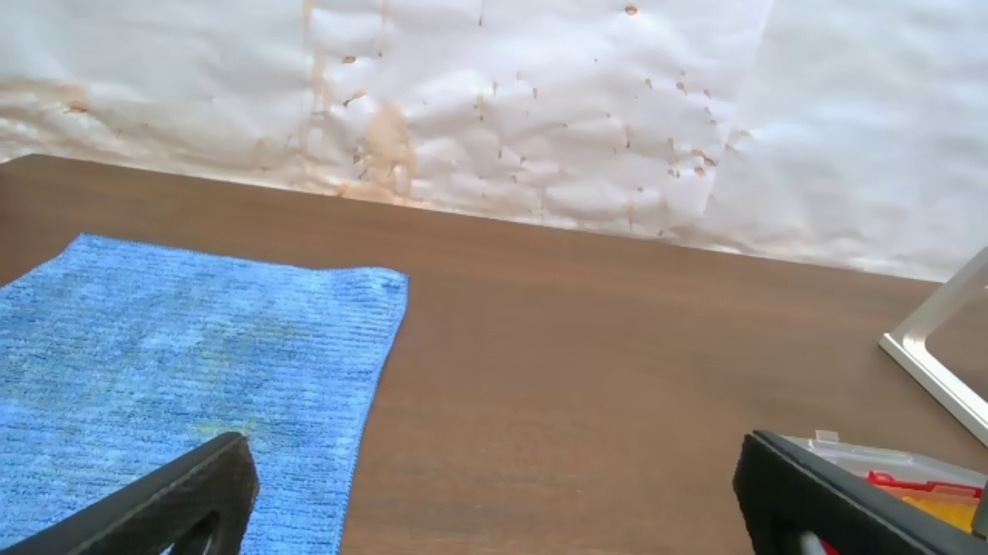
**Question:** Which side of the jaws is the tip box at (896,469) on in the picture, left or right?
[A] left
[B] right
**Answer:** B

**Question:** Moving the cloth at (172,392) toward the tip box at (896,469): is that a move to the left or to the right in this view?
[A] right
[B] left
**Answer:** A

